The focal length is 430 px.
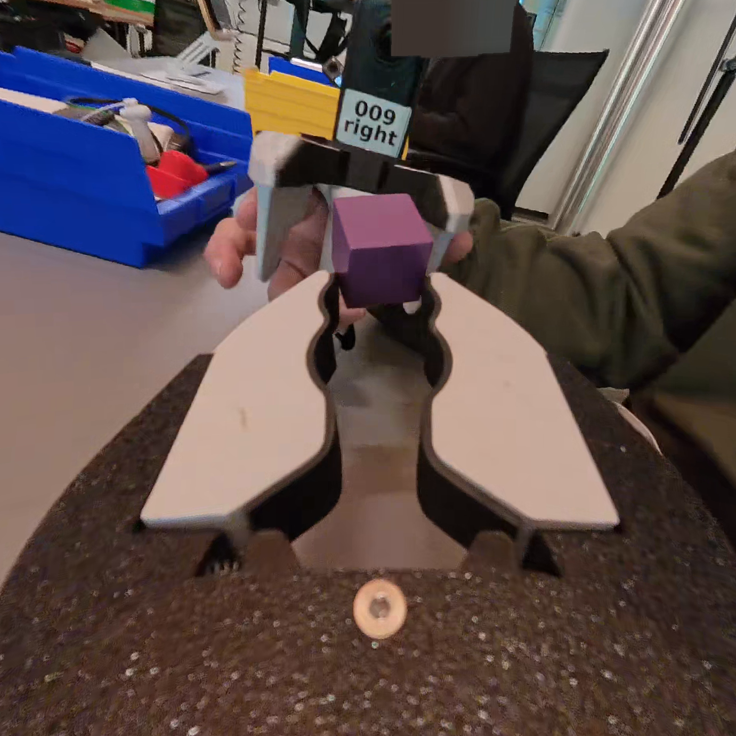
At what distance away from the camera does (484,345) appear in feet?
0.309

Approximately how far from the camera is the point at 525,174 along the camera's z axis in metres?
1.030

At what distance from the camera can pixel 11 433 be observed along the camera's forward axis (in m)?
0.205

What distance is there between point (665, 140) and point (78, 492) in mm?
3964

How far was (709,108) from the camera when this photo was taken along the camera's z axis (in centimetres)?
83.0

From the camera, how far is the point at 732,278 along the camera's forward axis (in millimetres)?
311

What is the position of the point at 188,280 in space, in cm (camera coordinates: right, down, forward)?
(-14.0, -7.3, 33.8)

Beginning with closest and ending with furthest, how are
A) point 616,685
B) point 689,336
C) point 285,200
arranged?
point 616,685 → point 285,200 → point 689,336

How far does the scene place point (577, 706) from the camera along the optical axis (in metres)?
0.046

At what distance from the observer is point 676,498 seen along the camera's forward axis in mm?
66

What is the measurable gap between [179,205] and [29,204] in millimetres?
101

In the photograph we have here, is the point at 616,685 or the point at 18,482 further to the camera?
the point at 18,482

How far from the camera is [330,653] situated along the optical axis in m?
0.050

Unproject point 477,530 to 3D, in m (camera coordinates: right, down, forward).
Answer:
(0.018, 0.025, 0.072)

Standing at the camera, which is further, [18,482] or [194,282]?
[194,282]

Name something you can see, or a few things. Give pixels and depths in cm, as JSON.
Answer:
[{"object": "olive sleeve", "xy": [647, 273], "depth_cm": 34.5}, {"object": "yellow bin", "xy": [286, 106], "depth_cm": 66.3}, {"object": "blue bin", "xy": [38, 156], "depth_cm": 27.8}, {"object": "grey table", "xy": [10, 356], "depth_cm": 23.8}, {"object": "purple cube", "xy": [381, 251], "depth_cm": 11.6}]

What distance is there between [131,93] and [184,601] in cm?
54.3

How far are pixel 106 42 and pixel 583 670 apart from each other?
458.8cm
